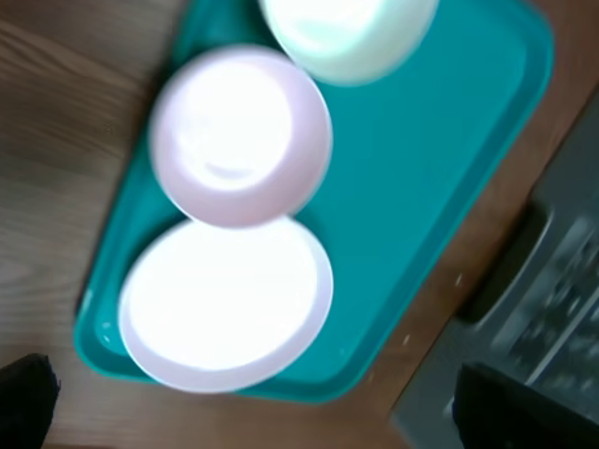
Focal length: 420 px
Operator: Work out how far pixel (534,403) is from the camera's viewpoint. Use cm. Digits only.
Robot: 7.6
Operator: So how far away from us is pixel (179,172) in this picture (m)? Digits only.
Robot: 0.278
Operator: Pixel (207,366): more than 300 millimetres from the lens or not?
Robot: Yep.
